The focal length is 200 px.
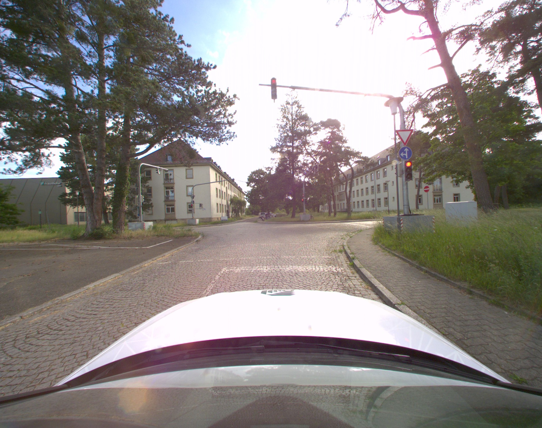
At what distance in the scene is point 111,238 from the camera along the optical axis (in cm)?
1329

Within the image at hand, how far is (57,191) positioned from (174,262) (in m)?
52.2

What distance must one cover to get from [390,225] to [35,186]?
6137cm

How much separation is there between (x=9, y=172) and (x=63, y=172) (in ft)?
70.8

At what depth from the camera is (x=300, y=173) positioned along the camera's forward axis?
1540 inches

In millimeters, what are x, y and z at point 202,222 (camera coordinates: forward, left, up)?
(33992, 12148, -1651)

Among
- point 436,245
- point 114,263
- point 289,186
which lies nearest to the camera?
point 436,245

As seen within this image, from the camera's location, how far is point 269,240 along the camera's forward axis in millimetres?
11364

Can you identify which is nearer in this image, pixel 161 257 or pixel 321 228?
pixel 161 257

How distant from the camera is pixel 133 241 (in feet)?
39.4

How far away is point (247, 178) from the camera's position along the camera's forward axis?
50240 mm

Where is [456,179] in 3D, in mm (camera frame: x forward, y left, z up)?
(19487, -17509, 3134)

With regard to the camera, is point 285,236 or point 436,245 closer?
point 436,245

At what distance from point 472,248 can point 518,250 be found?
638 mm

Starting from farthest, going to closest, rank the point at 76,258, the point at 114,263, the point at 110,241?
the point at 110,241 > the point at 76,258 > the point at 114,263

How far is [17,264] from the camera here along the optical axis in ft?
22.6

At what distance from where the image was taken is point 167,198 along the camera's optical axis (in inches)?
1692

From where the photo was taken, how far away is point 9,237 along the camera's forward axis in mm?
14938

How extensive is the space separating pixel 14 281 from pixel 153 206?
40.2 m

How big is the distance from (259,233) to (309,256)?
862 centimetres

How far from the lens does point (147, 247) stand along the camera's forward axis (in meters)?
10.0

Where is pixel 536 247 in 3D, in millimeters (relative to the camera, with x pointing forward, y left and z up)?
(2996, -3863, -502)
